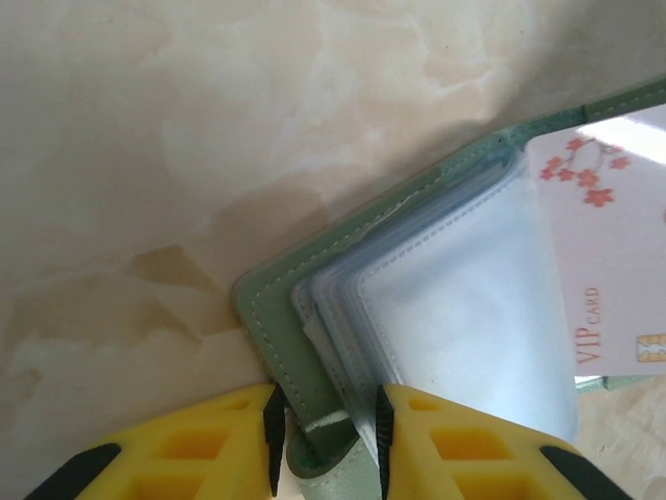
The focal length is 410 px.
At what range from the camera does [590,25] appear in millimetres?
122

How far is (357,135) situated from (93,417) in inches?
2.99

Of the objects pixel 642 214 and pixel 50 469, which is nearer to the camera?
pixel 50 469

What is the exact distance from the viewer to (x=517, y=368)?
4.17 inches

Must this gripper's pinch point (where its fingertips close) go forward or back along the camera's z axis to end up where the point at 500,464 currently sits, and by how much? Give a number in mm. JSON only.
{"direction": "back", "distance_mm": 35}

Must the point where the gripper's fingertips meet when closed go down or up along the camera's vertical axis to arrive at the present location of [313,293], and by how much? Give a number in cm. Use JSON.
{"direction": "up", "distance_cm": 2.6}

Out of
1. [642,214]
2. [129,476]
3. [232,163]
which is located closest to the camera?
[129,476]

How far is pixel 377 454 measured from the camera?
0.095 m

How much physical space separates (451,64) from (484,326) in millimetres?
64

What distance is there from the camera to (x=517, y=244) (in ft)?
0.324

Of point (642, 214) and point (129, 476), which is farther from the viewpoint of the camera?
point (642, 214)

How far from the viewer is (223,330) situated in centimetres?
8.3

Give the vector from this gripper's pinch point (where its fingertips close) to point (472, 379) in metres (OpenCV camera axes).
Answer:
(0.035, -0.004, 0.005)

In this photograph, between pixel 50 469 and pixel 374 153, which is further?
pixel 374 153

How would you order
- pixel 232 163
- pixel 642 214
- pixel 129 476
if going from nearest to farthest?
1. pixel 129 476
2. pixel 232 163
3. pixel 642 214

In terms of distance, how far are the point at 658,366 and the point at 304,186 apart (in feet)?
0.386

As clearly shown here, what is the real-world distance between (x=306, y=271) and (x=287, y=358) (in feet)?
0.063

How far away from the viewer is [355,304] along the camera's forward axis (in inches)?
3.28

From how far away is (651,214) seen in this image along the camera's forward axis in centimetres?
10.0

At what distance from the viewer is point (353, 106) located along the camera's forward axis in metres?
0.087

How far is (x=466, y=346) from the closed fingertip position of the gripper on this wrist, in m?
0.035

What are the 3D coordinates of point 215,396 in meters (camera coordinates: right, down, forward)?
(-0.023, 0.030, 0.086)

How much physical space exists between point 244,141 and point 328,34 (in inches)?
1.09

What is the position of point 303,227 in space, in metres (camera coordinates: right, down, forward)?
(-0.005, -0.006, 0.088)

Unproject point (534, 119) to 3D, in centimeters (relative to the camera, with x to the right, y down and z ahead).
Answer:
(6.0, -3.9, 11.7)

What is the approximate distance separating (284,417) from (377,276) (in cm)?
4.0

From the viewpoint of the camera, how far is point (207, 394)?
8.5 cm
